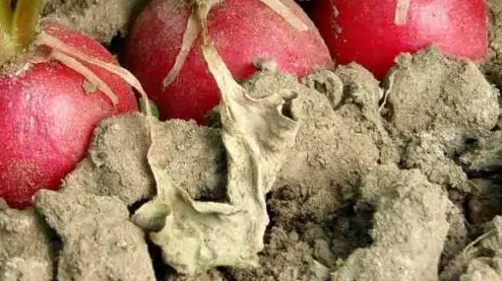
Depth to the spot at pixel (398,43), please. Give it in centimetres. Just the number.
27.6
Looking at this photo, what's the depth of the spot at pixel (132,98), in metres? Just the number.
0.265
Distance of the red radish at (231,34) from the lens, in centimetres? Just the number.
26.7
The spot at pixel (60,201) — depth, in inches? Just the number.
9.5
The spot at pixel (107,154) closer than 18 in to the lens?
yes
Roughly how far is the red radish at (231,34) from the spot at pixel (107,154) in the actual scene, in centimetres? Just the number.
3.2
